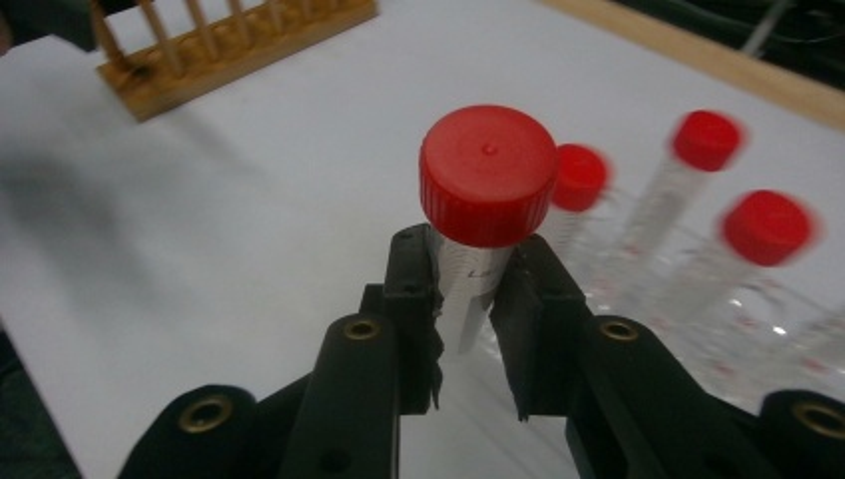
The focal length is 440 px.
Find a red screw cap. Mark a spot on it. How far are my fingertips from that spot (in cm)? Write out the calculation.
Where the fingertips would meet: pixel (456, 264), depth ≈ 11.2 cm
Red screw cap: pixel (766, 224), depth ≈ 11.9 cm
Forward = object depth - fingertip depth = 11.9 - 11.2 = 0.7 cm
Right of the fingertips ≈ 8.7 cm
Down from the fingertips ≈ -1.1 cm
Distance = √(forward² + right² + down²) = √(0.7² + 8.7² + (-1.1)²) = 8.8 cm
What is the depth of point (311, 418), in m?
0.053
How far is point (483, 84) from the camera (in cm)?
36.2
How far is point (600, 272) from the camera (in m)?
0.180
